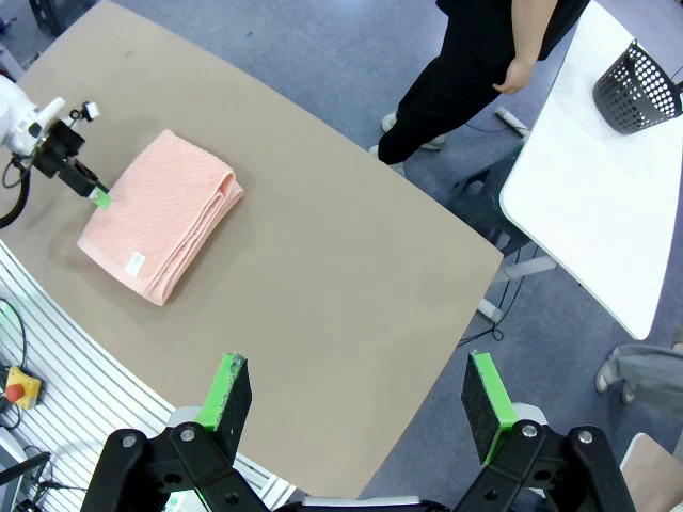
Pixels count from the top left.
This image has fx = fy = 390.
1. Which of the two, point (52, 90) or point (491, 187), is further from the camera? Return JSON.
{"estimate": "point (491, 187)"}
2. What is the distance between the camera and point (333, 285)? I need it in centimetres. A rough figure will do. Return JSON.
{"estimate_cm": 68}
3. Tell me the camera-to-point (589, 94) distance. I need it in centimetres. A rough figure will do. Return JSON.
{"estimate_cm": 92}
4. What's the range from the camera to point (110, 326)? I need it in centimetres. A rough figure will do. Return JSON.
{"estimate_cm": 60}
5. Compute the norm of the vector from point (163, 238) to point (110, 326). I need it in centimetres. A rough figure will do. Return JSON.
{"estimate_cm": 20}
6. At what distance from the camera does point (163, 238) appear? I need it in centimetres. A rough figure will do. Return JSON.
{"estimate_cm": 59}
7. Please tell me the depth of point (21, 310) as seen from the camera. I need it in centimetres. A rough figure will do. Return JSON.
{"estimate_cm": 69}
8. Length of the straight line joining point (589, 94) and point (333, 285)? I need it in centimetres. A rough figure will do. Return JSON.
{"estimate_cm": 97}
